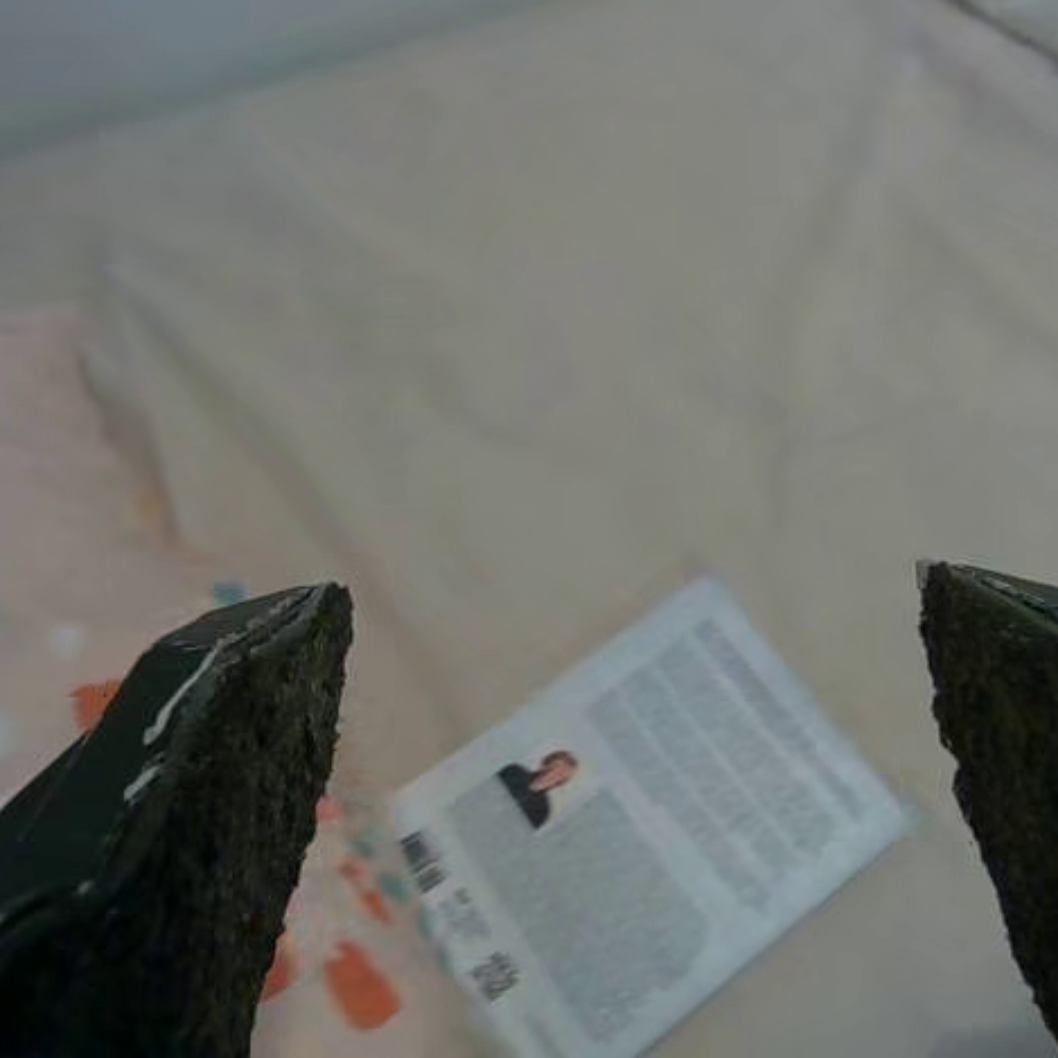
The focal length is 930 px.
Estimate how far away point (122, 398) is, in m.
0.608
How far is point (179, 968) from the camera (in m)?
0.066
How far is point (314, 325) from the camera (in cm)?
62.8
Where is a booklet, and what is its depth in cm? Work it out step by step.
Position in the image: (650, 820)
Endpoints: (523, 709), (742, 970)
Span in the image = sqrt((742 - 523)**2 + (970 - 709)**2) = 341 px
Real span ~ 13.9 cm
Distance = focal length * real span / span in the image = 930 * 13.9 / 341 = 37.9 cm
